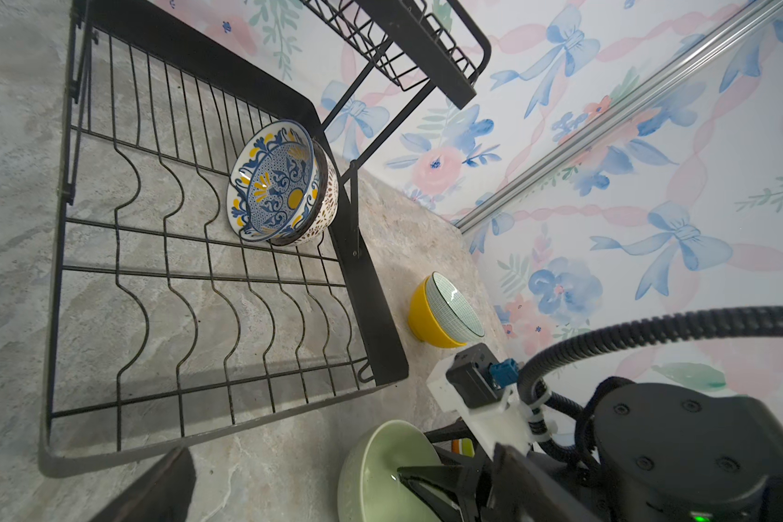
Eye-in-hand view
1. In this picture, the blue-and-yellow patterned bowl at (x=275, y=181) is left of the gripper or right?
left
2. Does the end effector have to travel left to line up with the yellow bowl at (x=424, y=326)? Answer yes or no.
no
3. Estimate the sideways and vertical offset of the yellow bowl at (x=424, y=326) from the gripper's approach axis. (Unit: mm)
114 millimeters to the right / 171 millimeters down
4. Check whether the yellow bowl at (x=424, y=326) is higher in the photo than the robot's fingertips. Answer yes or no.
yes
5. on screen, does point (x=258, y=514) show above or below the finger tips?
below
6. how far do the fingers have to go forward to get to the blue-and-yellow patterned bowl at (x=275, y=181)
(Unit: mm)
~289 millimeters
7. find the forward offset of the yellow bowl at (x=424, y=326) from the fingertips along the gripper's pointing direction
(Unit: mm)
~311 millimeters
